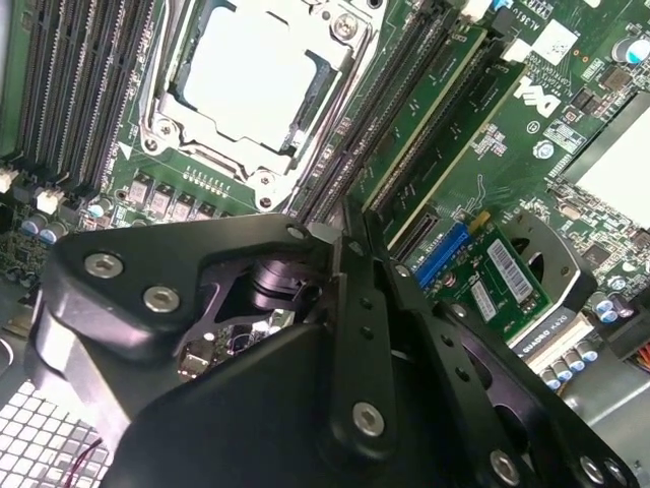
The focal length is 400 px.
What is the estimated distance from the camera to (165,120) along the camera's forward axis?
0.165m

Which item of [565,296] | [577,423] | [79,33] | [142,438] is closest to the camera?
[142,438]

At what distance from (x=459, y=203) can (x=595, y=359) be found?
133 mm

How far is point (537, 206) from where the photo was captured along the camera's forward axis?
0.185 metres

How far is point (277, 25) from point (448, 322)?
0.118 metres

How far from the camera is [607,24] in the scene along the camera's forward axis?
14.6 cm

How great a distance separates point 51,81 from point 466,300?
0.192 meters

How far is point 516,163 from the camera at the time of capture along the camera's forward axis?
0.175 meters

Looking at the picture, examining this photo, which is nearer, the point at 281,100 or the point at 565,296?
the point at 565,296

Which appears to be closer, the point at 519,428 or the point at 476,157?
the point at 519,428

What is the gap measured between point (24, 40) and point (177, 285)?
0.482 feet

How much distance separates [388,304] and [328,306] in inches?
0.94

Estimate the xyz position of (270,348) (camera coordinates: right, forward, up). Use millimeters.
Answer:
(-11, 80, -21)

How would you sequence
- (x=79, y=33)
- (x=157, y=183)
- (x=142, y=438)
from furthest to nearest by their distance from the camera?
(x=157, y=183), (x=79, y=33), (x=142, y=438)

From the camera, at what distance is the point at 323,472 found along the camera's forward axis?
0.199 ft

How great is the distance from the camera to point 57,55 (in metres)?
0.157

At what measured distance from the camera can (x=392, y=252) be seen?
0.195 meters

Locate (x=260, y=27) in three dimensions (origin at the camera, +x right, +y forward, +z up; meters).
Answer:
(-0.023, 0.146, 0.078)

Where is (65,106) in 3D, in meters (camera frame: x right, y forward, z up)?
(-0.109, 0.168, 0.057)

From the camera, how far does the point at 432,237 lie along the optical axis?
0.196 meters

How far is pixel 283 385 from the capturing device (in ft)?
0.238

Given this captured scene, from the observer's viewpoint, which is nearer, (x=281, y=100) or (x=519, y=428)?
(x=519, y=428)

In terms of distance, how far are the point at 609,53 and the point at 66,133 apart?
0.225 meters
